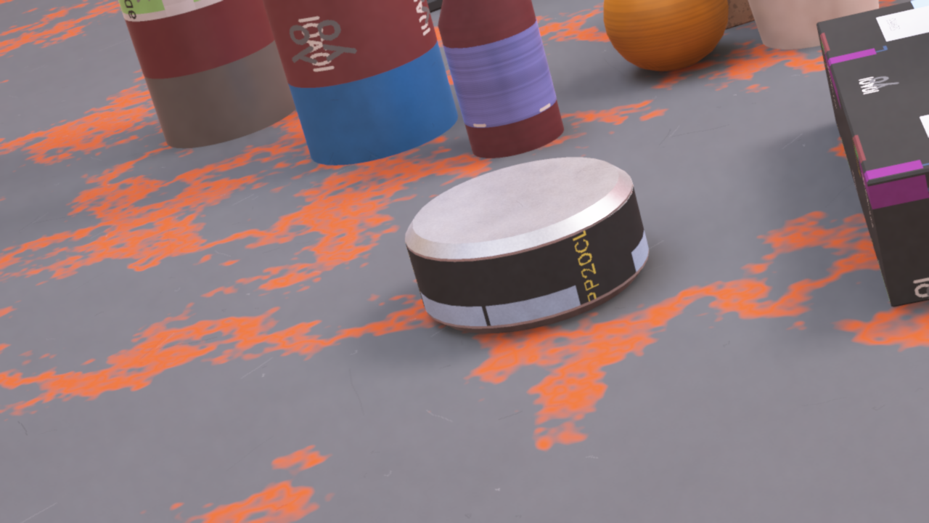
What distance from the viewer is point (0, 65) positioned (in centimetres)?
134.5

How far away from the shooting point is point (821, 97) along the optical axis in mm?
791

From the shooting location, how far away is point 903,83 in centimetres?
64.4

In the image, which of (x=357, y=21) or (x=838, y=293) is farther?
(x=357, y=21)

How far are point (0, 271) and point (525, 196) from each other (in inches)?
12.57

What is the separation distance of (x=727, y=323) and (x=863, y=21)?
0.597 ft

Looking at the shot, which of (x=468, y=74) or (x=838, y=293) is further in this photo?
(x=468, y=74)

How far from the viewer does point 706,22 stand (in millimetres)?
860

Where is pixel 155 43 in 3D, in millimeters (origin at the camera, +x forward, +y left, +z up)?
(968, 163, 115)

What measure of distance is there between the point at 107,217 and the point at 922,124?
1.471ft

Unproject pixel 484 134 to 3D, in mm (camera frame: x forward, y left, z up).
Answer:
(830, -9, 57)

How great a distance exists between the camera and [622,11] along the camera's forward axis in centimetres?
86.4

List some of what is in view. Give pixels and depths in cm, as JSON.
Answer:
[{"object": "can", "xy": [528, 245], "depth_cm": 62.8}]

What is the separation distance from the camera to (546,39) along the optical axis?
1.004 meters

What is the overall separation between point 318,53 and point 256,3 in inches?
5.10

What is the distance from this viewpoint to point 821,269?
624mm

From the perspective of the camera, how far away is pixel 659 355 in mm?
595
